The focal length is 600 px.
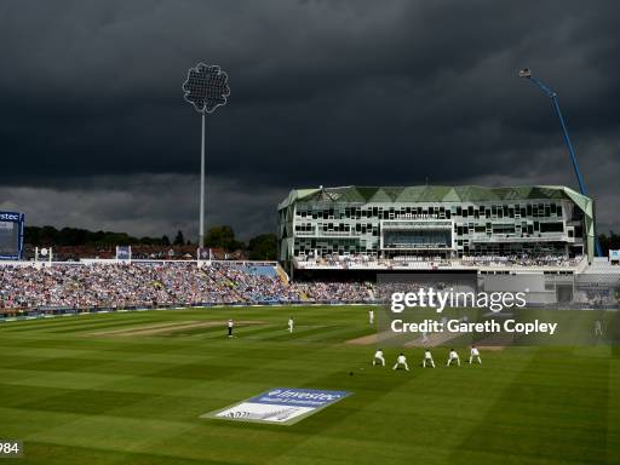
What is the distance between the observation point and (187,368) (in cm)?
3081

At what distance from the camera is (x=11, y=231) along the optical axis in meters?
73.4

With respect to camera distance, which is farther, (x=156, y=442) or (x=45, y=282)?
(x=45, y=282)

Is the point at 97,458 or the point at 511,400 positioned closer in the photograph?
the point at 97,458

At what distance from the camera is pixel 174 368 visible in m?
30.8

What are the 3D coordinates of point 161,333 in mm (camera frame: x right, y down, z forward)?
(-11749, 8016, 47656)

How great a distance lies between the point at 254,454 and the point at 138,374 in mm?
14066

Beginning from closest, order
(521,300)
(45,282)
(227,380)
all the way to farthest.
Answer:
(227,380), (521,300), (45,282)

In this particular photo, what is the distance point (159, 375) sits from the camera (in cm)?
2866

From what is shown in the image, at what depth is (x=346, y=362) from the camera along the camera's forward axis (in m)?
32.5

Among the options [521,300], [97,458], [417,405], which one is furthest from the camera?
[521,300]

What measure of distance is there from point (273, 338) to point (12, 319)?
33.6 meters

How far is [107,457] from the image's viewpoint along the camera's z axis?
16640mm

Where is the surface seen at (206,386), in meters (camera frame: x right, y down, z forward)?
(-4.49, 6.70, 26.11)

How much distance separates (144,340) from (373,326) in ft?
67.7

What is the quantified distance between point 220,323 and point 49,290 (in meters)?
28.0

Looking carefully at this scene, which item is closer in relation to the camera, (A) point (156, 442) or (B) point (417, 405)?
(A) point (156, 442)

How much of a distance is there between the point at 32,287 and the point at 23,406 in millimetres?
53085

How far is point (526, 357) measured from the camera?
33.7 meters

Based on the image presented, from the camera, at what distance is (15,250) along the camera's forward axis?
73.9 meters

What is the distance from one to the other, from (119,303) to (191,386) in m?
52.8

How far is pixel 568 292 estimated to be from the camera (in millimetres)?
73873

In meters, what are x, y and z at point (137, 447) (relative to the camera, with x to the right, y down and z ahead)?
(-5.01, 6.24, 17.45)
